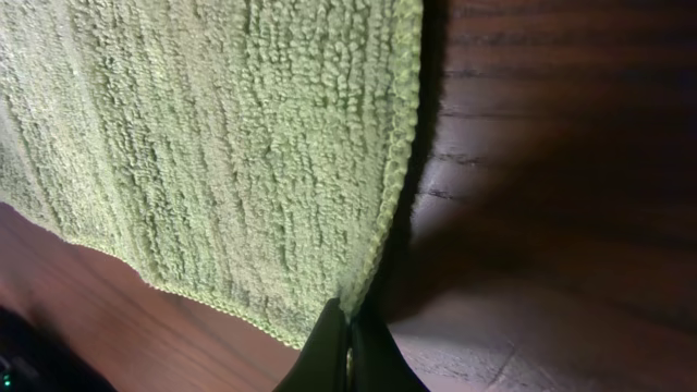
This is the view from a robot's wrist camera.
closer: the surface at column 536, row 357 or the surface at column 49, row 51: The surface at column 536, row 357
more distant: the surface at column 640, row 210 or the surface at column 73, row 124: The surface at column 73, row 124
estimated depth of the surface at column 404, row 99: 6.5 cm
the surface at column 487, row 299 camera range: 7.5 cm
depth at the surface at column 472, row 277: 7.4 cm
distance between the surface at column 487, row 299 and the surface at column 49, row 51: 15.4 cm
